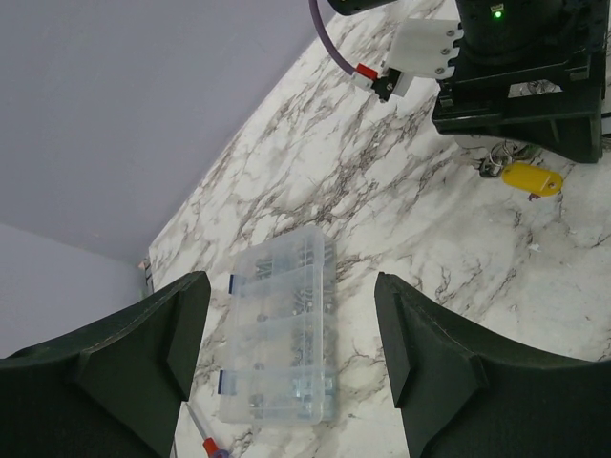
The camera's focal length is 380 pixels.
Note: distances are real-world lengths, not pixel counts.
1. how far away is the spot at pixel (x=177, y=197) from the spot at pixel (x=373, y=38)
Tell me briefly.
It comes to 47.2 centimeters.
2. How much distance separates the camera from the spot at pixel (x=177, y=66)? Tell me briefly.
Its depth is about 61.1 centimeters.
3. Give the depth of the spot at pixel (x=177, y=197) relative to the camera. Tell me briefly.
The depth is 75.9 centimeters.
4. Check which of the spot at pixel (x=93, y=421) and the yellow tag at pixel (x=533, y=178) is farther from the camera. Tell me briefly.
The yellow tag at pixel (x=533, y=178).
